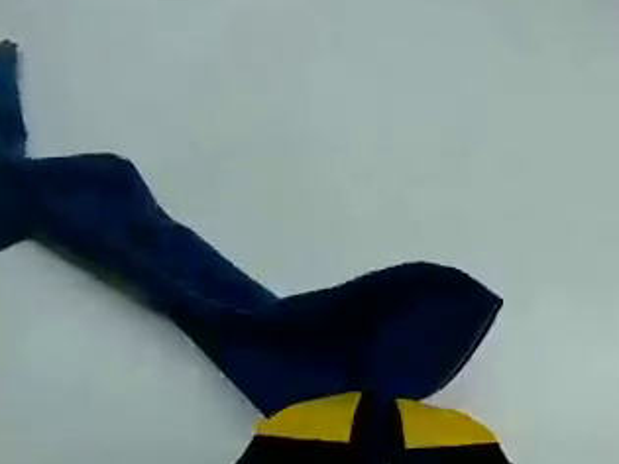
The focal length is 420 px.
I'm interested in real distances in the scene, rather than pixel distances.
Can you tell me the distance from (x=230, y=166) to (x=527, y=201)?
0.570ft

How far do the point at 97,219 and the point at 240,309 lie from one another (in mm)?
86

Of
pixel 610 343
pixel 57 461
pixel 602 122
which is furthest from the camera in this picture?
pixel 602 122

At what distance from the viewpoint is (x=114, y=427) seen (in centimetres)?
14.8

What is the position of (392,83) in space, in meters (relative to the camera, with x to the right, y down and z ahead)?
(0.056, -0.103, 0.270)

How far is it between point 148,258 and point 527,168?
22.7 centimetres

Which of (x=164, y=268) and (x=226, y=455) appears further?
(x=164, y=268)

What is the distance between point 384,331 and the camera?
5.39 inches

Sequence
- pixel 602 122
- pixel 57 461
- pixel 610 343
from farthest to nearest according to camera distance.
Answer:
pixel 602 122, pixel 610 343, pixel 57 461

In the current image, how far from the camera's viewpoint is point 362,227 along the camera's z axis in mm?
207

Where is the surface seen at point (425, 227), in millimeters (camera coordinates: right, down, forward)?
(60, -2, 209)

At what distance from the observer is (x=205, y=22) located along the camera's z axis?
0.30 m

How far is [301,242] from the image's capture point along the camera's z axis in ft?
0.66

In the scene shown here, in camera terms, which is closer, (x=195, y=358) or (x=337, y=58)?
(x=195, y=358)

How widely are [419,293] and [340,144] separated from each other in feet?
0.41

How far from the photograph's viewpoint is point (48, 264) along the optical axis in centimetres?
18.3

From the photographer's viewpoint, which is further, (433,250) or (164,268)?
(433,250)

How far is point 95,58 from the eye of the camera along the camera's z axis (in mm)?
269

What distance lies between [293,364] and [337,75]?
0.20m

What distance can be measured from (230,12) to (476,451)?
34.2cm

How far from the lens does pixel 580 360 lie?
17.1cm

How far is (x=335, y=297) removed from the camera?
14.1cm

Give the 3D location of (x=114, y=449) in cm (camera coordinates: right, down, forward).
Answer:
(-8.5, 9.1, 14.4)
